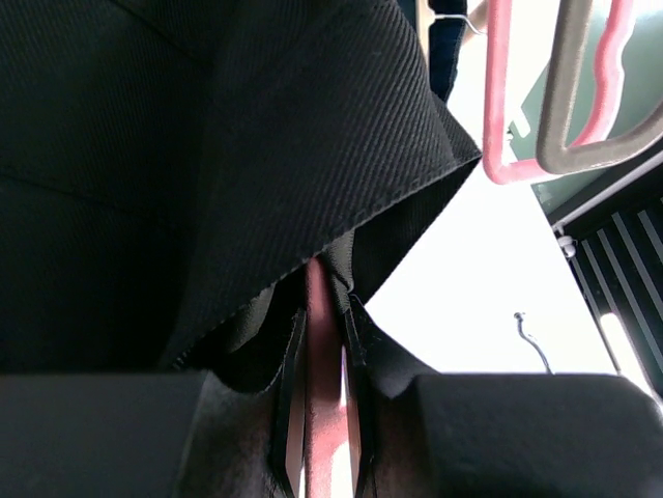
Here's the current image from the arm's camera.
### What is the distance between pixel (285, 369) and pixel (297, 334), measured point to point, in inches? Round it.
Roughly 1 in.

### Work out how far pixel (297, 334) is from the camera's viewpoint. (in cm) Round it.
Roughly 10 cm.

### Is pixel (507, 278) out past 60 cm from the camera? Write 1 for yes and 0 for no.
1

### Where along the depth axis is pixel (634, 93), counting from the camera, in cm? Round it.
Roughly 217 cm.

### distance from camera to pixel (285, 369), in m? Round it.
Roughly 0.08 m.

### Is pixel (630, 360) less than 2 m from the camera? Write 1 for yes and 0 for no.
0

